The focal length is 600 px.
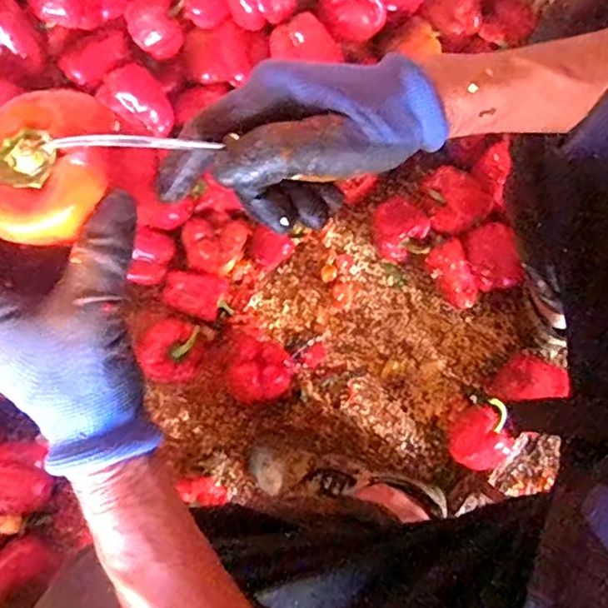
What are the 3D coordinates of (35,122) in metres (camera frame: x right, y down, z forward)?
(-0.127, -0.086, 0.286)

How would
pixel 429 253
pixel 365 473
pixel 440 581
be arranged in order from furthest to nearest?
1. pixel 429 253
2. pixel 365 473
3. pixel 440 581

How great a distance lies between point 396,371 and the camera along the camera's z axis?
2.773 ft

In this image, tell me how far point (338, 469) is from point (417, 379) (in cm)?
18.1

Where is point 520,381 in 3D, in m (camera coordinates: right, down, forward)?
(0.276, 0.098, 0.767)

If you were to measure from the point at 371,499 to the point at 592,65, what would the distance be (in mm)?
507

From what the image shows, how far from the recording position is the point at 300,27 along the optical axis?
0.765 m

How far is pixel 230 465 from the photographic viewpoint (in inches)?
32.12

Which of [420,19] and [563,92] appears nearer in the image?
[563,92]

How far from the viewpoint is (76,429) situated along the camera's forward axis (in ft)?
0.964

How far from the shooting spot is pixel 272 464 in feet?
2.547

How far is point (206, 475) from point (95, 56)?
57.7 centimetres

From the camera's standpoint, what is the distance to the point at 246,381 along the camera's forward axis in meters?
0.771

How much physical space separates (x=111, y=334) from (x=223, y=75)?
642 mm

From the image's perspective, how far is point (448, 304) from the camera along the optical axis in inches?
33.93

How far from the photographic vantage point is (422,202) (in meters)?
0.847

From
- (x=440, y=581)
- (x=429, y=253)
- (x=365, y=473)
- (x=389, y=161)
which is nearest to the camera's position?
(x=389, y=161)

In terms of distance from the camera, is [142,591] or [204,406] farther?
[204,406]

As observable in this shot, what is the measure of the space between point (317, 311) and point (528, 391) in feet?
0.979

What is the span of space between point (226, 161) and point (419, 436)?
2.022 feet

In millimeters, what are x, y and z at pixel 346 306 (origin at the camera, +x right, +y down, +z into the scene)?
(61, 4, 858)

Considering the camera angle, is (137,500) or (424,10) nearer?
(137,500)

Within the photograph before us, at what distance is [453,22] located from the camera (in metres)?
0.847
